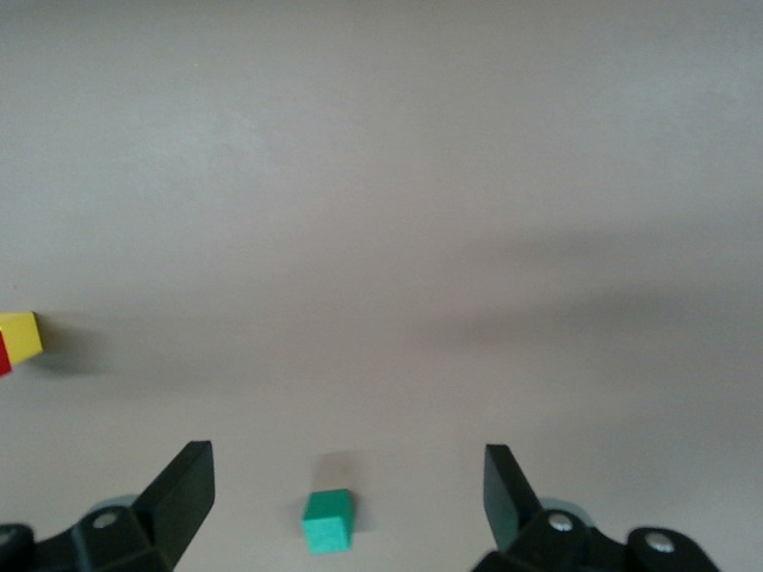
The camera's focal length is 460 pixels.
alignment offset from the gripper's centerline to the blue block at pixel x=329, y=515: Left: 2.0 in and down: 9.7 in
the blue block at pixel x=329, y=515 approach-axis distance ahead of gripper: 13.5 in
